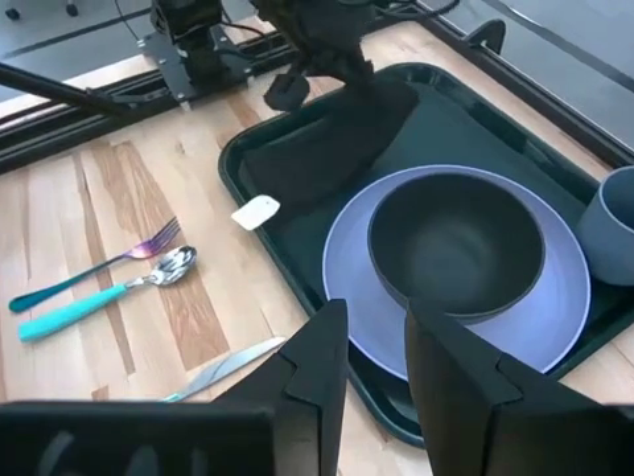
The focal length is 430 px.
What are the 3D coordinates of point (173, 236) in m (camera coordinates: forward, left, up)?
(0.514, 0.168, 0.002)

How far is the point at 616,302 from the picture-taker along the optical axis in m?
0.396

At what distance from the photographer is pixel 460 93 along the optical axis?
1.912 ft

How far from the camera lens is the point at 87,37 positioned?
2521mm

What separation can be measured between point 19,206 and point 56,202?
0.050m

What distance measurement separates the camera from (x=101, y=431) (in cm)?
3.6

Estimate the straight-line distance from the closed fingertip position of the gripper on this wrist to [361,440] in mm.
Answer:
295

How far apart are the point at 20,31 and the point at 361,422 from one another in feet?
10.574

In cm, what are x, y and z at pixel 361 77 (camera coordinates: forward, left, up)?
(50.1, -5.2, 18.7)

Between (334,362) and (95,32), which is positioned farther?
(95,32)

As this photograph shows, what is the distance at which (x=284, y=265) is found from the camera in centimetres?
45.0

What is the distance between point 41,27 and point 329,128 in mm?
2882

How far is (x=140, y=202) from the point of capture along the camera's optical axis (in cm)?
55.3

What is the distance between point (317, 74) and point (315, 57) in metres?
0.018

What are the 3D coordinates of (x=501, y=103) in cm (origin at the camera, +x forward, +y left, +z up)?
(58.3, -25.4, 18.5)

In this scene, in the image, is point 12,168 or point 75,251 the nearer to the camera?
point 75,251

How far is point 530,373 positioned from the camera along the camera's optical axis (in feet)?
0.215

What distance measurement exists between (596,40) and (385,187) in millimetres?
2323

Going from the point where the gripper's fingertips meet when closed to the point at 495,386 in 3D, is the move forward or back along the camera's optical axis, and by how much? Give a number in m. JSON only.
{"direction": "back", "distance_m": 0.047}

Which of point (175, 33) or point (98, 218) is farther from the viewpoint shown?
point (175, 33)

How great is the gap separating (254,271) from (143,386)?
0.154 metres

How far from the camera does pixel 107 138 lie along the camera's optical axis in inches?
25.01

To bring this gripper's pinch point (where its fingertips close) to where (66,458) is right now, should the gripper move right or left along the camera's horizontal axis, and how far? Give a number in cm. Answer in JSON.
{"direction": "left", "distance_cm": 3.6}

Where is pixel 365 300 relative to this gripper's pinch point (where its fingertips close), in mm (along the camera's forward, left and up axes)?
(312, -33, -42)

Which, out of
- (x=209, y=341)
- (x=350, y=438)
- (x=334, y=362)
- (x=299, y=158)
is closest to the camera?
(x=334, y=362)

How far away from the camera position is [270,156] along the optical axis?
22.13 inches

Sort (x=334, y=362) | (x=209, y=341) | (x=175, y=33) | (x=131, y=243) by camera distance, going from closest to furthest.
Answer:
(x=334, y=362), (x=209, y=341), (x=131, y=243), (x=175, y=33)
